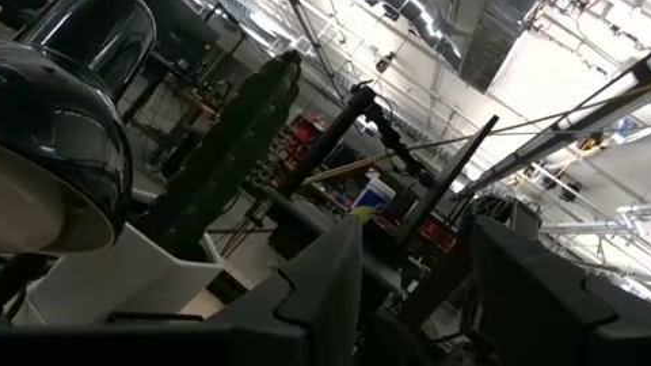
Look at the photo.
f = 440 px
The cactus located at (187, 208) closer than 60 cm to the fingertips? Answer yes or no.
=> yes
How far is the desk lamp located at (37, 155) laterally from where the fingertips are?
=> left by 15.0 cm
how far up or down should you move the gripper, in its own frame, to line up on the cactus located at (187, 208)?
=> down by 13.8 cm
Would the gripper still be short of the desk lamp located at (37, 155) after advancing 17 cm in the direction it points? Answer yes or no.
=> no
